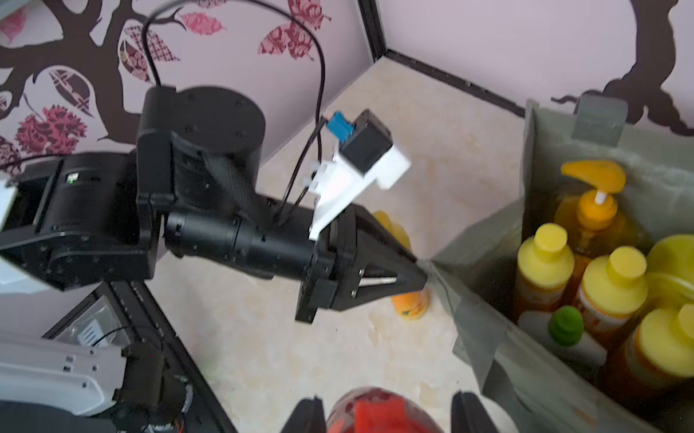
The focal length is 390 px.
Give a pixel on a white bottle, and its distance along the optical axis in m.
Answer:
(564, 327), 0.353 m

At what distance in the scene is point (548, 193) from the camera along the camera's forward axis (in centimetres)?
41.6

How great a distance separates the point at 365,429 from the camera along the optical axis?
8.0 cm

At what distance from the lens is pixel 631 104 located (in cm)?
57.5

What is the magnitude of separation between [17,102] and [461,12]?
0.731m

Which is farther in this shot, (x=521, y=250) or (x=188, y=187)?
(x=521, y=250)

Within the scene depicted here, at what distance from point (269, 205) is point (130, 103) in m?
0.518

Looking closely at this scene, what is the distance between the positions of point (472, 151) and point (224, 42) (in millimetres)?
510

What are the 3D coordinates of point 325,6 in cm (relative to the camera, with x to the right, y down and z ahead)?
(-4.4, -43.3, 84.2)

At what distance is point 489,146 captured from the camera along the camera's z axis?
28.46 inches

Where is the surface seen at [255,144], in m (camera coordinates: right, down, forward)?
(-0.056, -0.043, 0.249)

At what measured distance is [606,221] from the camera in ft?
1.185

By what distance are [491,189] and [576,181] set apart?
28.6 cm

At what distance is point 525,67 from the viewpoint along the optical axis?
683 mm

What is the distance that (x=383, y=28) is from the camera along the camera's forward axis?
917mm

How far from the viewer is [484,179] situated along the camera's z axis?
0.687m

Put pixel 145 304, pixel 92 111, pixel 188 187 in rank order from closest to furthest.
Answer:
pixel 188 187, pixel 92 111, pixel 145 304

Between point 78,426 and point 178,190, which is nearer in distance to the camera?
point 178,190
